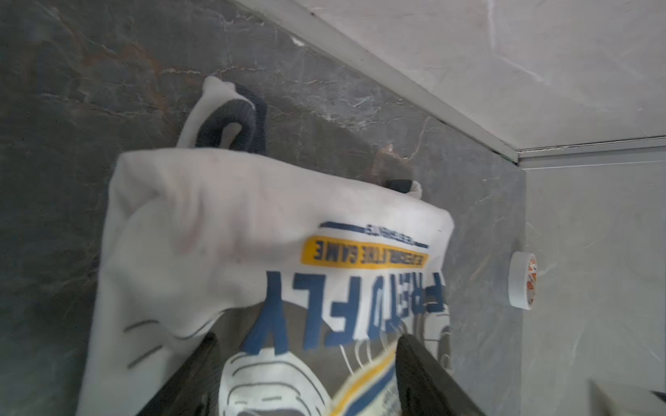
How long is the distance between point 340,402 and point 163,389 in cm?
8.9

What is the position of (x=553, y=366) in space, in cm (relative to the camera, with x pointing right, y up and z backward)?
(43.5, -29.5, -58.9)

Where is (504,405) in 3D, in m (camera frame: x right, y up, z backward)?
(0.278, -0.302, -0.479)

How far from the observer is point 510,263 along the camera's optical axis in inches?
19.34

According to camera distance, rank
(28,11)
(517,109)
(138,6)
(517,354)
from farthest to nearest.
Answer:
(517,354)
(517,109)
(138,6)
(28,11)

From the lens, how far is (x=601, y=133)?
47.2 centimetres

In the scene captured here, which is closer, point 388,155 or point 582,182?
point 388,155

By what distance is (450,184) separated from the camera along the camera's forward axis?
312mm

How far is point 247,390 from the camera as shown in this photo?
9.6 cm

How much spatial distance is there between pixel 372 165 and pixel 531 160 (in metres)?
0.55

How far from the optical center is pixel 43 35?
0.08m

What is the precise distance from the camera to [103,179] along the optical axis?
9.5cm

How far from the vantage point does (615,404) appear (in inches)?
20.94

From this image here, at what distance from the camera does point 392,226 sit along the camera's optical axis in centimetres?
15.2

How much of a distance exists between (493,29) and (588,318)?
59.4 centimetres

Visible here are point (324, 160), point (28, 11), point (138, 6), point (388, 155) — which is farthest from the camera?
point (388, 155)

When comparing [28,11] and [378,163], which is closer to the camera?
[28,11]

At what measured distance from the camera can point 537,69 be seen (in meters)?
0.26

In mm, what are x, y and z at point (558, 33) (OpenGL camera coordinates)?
(160, 117, -208)

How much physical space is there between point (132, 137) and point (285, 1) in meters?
0.11

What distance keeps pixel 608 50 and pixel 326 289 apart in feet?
0.96

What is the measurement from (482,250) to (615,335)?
0.36 meters

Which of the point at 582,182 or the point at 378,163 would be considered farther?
the point at 582,182
